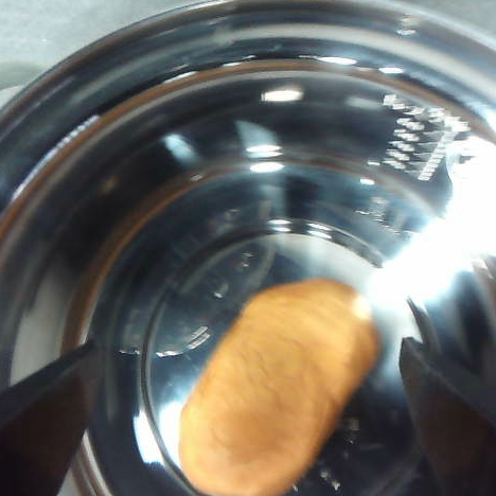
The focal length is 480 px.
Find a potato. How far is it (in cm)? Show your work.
Position in the image: (278, 382)
Edges: (214, 351), (335, 425)
Span in the image = √((335 − 214)² + (425 − 351)²) = 142 px
True span ≈ 4.7 cm
Depth = focal length × true span / span in the image = 480 × 4.7 / 142 = 15.9 cm
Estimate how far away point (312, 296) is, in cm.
16.7
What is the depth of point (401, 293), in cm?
22.0
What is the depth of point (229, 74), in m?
0.176
